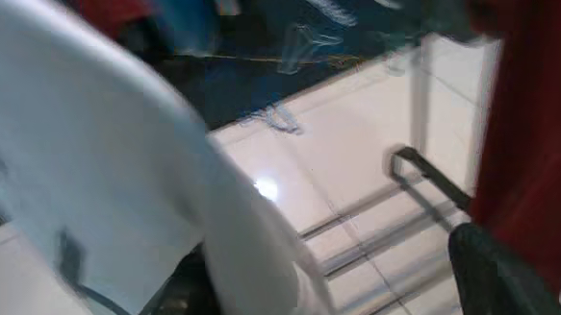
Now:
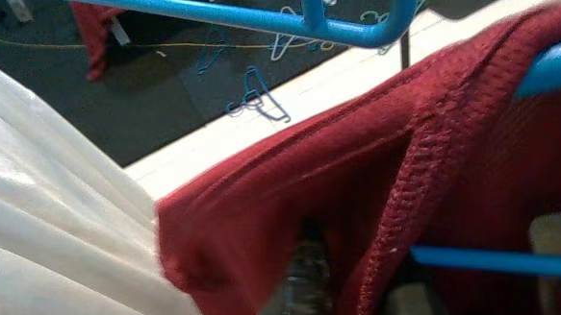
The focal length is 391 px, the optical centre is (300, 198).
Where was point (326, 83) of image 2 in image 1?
[335, 96]
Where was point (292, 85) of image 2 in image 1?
[301, 98]
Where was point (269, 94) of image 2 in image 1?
[278, 105]
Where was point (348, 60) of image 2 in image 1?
[358, 77]
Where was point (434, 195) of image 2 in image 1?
on the gripper
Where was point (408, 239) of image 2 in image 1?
on the gripper
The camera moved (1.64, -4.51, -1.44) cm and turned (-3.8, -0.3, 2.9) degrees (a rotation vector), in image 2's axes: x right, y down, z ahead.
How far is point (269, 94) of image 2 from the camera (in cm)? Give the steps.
Same point in image 1: (278, 105)
Lens distortion: small
With the camera's turn undone = (278, 105) rotated by (3.8, 0.3, -2.9) degrees = (274, 78)
Parallax in y = 78 - 94 = -16 px
Pixels from centre = 78 - 198 = -120 px
Depth = (focal length * move down - pixels from centre * move ahead) / parallax = (391 * (-4.51) - (-120) * (-1.44)) / (-16) = (-1763.41 - 172.8) / (-16) = -1936.21 / (-16) = 121.0 cm
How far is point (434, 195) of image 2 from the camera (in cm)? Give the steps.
Same point in image 1: it moves with the camera, so can't triangulate
Depth ~ 6.0 cm
